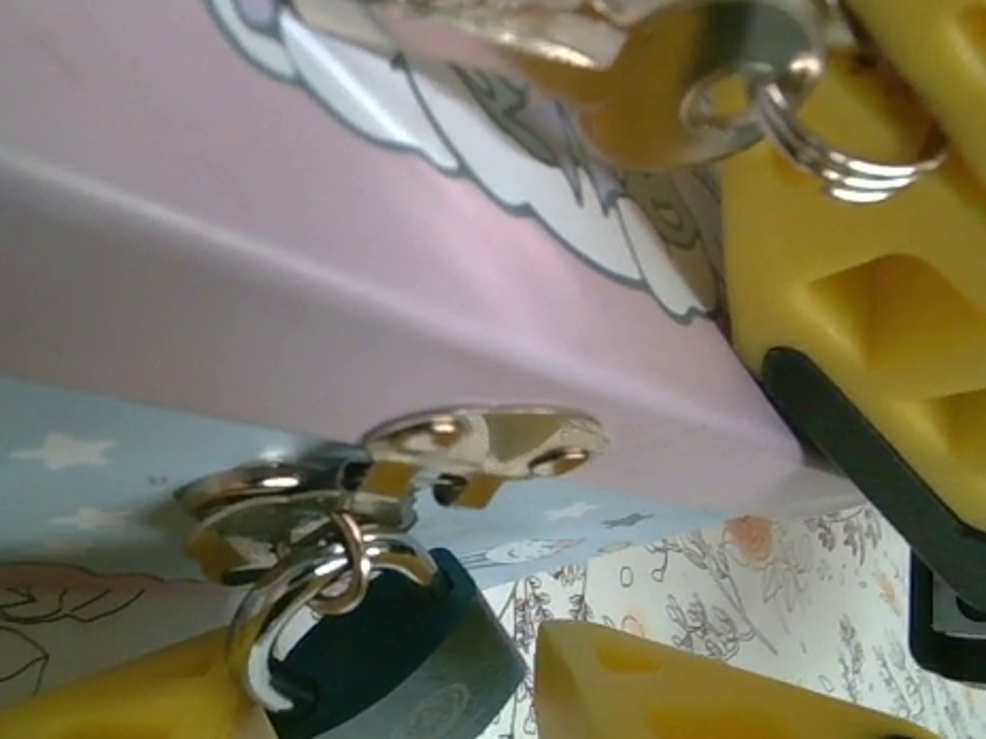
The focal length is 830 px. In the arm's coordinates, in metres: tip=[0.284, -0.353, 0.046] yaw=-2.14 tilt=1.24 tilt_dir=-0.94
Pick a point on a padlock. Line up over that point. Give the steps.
Padlock: at (389, 661)
Going straight down, the gripper lands at: (412, 656)
Offset right in the image ≈ -0.010 m
Offset up in the image ≈ -0.004 m
Image right, in the arm's axes = (cos(yaw), sin(yaw)) = (cos(-2.14), sin(-2.14)) = (-0.539, -0.842)
Image up, in the arm's axes = (-sin(yaw), cos(yaw)) = (0.842, -0.539)
Move = offset right × image right + offset up × image up = -0.010 × (-0.539, -0.842) + (-0.004) × (0.842, -0.539) = (0.002, 0.011) m
New position = tip + move = (0.284, -0.353) + (0.002, 0.011) = (0.286, -0.342) m
Length of the move = √(0.002² + 0.011²) = 0.011 m
Lined up to begin with (within 0.02 m)? 0.011 < 0.02, so yes
